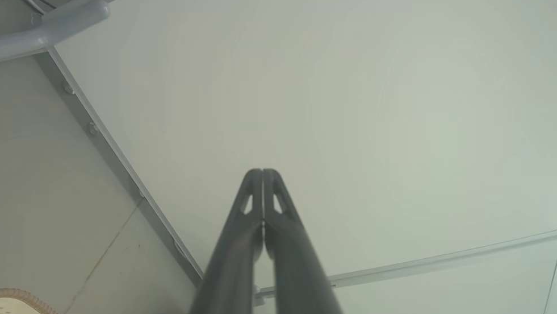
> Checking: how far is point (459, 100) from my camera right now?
Approx. 648 millimetres.
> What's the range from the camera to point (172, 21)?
Approx. 566 millimetres.
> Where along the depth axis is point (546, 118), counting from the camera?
Approx. 658 millimetres.
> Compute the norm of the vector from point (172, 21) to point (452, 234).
Approx. 967 millimetres.
